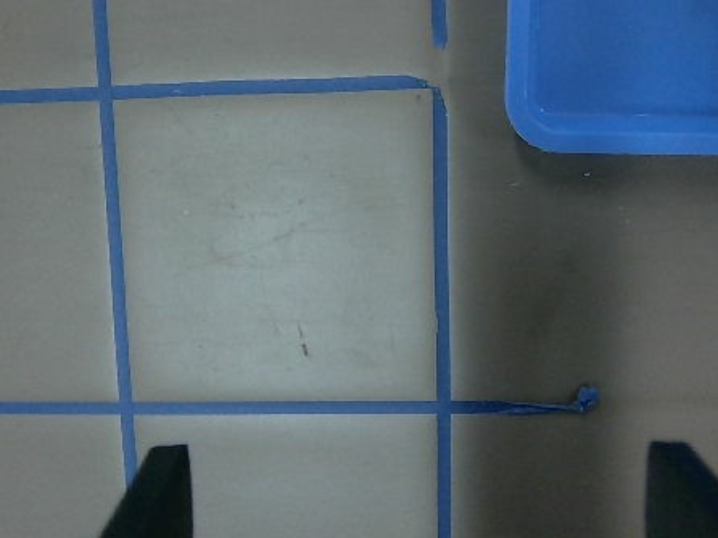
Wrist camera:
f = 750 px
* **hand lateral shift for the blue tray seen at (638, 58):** right by 172 millimetres
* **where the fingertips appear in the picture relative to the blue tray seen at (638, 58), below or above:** below
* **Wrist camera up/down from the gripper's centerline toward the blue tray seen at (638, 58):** up
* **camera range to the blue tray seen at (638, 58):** 512 millimetres
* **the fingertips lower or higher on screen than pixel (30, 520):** higher
